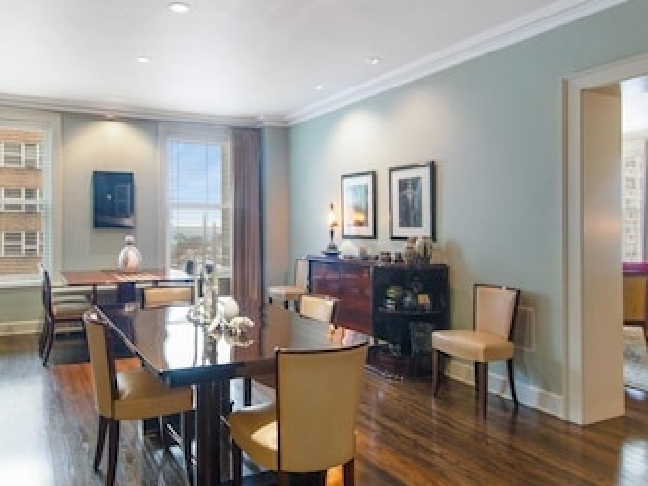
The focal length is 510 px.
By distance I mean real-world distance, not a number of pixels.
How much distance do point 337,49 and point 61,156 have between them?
3.81 metres

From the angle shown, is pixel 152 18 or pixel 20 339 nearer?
pixel 152 18

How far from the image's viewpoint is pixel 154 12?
3.43 m

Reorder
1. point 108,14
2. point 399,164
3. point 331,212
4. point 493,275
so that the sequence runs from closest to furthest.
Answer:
1. point 108,14
2. point 493,275
3. point 399,164
4. point 331,212

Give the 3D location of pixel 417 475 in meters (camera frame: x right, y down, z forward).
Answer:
(0.48, 1.25, 2.96)

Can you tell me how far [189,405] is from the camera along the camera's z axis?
2.68m

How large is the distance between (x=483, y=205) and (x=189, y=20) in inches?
108

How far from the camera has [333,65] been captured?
15.9 feet

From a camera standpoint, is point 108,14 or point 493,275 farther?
point 493,275

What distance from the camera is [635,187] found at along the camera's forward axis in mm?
8319

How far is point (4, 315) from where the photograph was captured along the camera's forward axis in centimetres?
584

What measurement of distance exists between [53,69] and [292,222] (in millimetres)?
3655

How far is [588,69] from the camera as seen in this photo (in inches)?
142

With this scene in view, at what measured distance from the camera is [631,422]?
388cm

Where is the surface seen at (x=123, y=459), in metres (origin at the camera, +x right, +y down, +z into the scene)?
(-1.19, 1.27, 2.97)

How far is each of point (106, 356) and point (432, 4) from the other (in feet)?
10.0

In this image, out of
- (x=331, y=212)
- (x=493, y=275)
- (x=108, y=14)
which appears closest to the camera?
(x=108, y=14)

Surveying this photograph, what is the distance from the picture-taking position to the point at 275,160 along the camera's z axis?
723cm

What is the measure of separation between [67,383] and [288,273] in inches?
144

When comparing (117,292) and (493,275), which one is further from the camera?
(117,292)

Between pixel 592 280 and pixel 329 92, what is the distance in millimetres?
3389

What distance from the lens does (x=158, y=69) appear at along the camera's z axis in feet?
15.5

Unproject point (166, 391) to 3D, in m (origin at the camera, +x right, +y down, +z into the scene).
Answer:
(-0.84, 0.77, 2.65)
